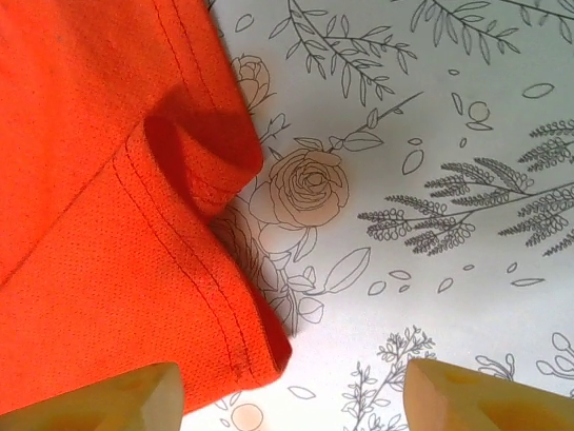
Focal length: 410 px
Looking through the camera, pixel 369,240 is about 13.4cm away.
The real-world distance between pixel 369,240 and pixel 456,78 is approximately 5.6cm.
Seen from the camera, pixel 106,238 lies at a depth of 14.1cm.
The segment joining pixel 147,60 and pixel 398,361 has a length of 13.2cm.
Ranking pixel 5,147 and pixel 456,78 by depth, the farther comes out as pixel 5,147.
The camera sees pixel 147,60 at a depth of 14.0cm.
Taking depth into account, pixel 106,238 and pixel 202,173 are 4.1cm apart.
